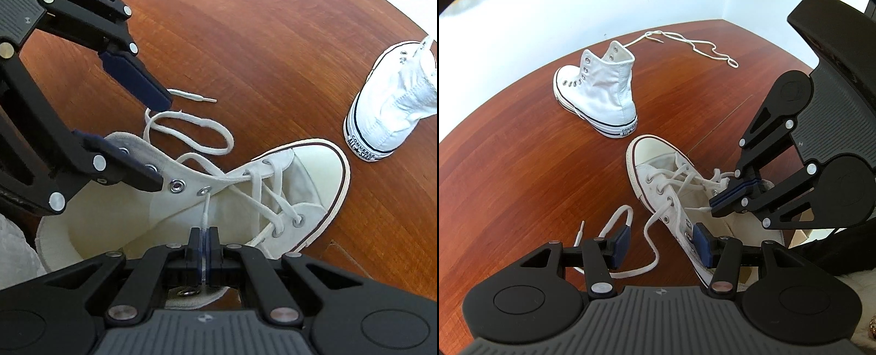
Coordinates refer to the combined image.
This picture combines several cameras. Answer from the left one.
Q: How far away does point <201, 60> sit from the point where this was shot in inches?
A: roughly 12.1 inches
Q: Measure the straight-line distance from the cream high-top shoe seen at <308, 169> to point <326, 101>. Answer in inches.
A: roughly 5.0 inches
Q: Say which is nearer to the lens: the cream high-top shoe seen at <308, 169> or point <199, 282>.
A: point <199, 282>
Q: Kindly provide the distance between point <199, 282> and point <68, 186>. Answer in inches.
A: roughly 2.6 inches
